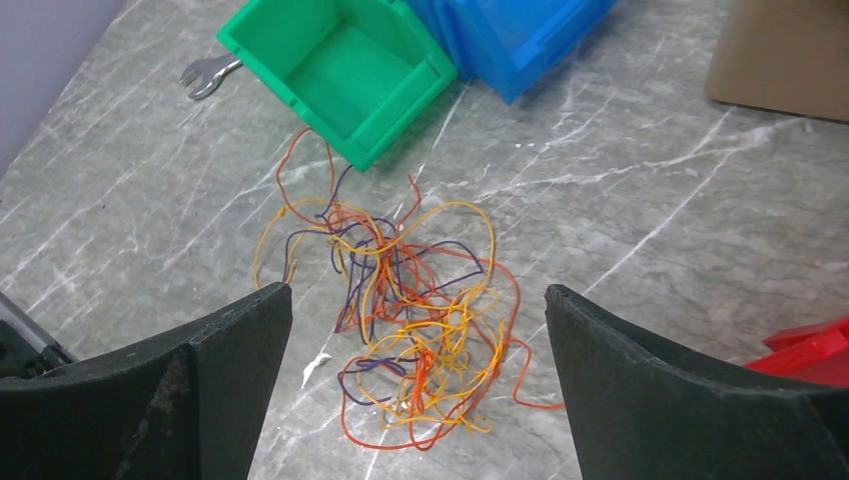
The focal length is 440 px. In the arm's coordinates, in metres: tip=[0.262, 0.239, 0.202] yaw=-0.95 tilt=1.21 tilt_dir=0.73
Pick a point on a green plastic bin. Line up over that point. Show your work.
Green plastic bin: at (345, 55)
Spot straight below the gripper: (496, 342)
Offset right in the picture ≈ -0.138 m
Offset up in the picture ≈ 0.287 m
Picture right, in the arm's axes = (cos(yaw), sin(yaw)) = (cos(-0.95), sin(-0.95)) = (0.582, -0.813)
Picture up, in the arm's axes = (-sin(yaw), cos(yaw)) = (0.813, 0.582)
Move = offset right × picture right + offset up × picture up = -0.138 × (0.582, -0.813) + 0.287 × (0.813, 0.582) = (0.153, 0.279) m
Target = tip + move = (0.262, 0.239) + (0.153, 0.279) = (0.415, 0.518) m
Distance to move = √(0.153² + 0.279²) = 0.318 m
Lined up before moving (within 0.02 m)? 0.318 ≥ 0.02, so no
